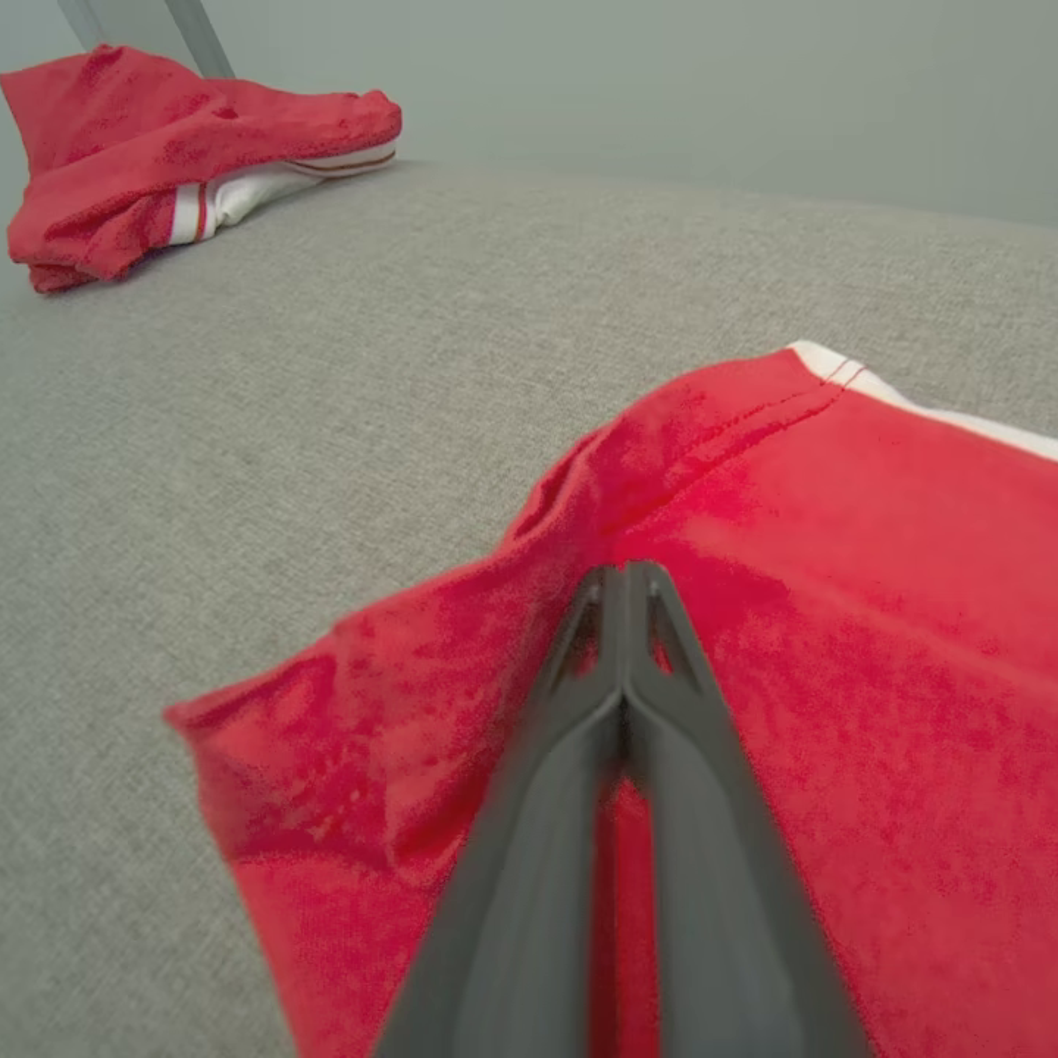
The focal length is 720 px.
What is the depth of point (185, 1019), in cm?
12.4
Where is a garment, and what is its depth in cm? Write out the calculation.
Position in the image: (163, 149)
Endpoints: (29, 185), (349, 93)
Size in the image = √((349 − 29)² + (185 − 93)²) = 333 px
Real size ≈ 17.2 cm
Depth = focal length × real size / size in the image = 720 × 17.2 / 333 = 37.2 cm
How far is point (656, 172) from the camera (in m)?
0.657
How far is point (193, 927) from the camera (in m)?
0.133
